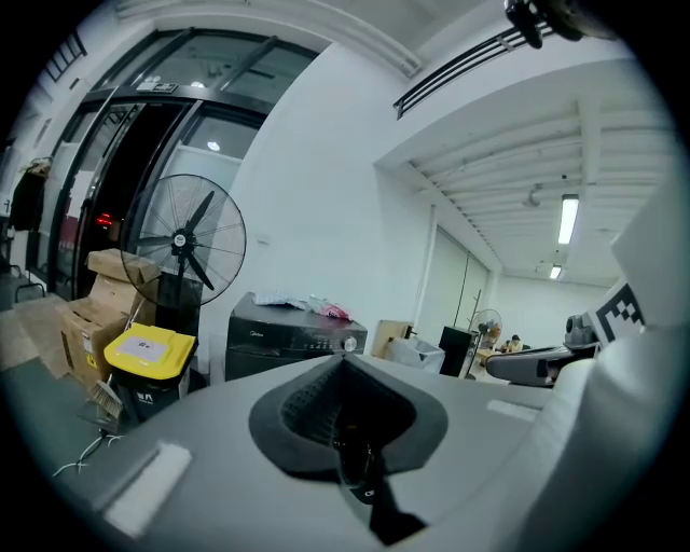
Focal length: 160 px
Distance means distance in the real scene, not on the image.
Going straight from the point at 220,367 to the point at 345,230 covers 1.56 m.
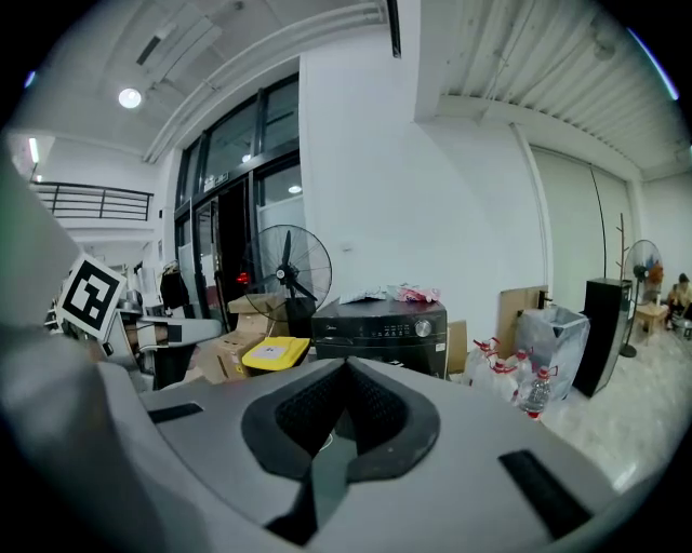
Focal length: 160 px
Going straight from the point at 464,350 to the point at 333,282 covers 1.37 m.
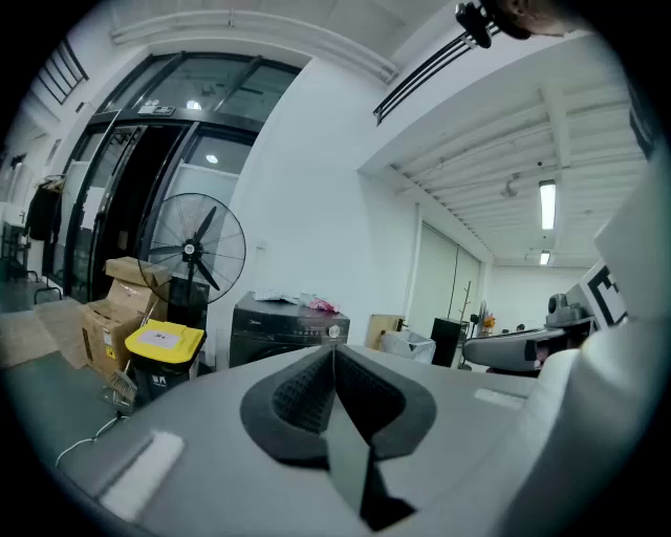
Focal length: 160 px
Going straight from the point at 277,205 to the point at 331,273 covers 0.84 m.
